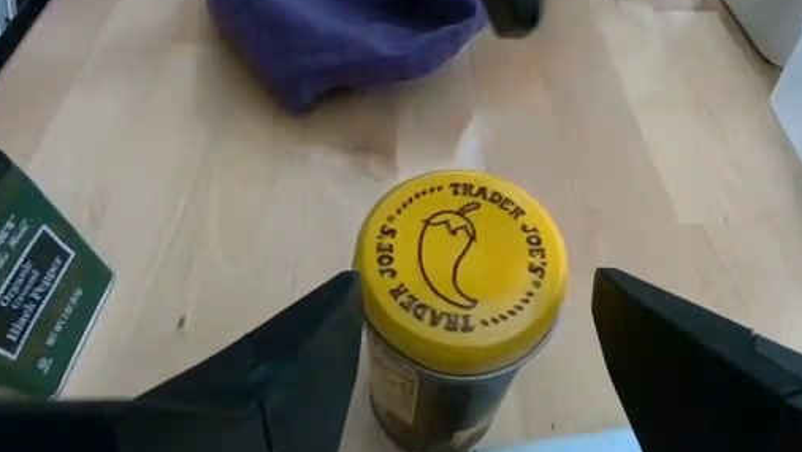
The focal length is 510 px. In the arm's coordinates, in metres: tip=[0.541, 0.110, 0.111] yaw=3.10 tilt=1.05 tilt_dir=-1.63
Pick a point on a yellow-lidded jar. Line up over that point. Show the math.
Yellow-lidded jar: pixel (462, 265)
Going straight down, the gripper lands at: (474, 295)
Gap right in the image ~ -0.002 m
Gap up in the image ~ 0.008 m
Image right, in the arm's axes = (cos(yaw), sin(yaw)) = (cos(3.10), sin(3.10)) = (-0.999, 0.042)
Image up, in the arm's axes = (-sin(yaw), cos(yaw)) = (-0.042, -0.999)
Move = gap right * image right + gap up * image up = -0.002 * (-0.999, 0.042) + 0.008 * (-0.042, -0.999) = (0.002, -0.008) m
Target = tip + move = (0.541, 0.110) + (0.002, -0.008) = (0.543, 0.102) m
Distance to move = sqrt(0.002**2 + (-0.008)**2) = 0.008 m
Lined up before the move (within 0.02 m)? 0.008 < 0.02, so yes
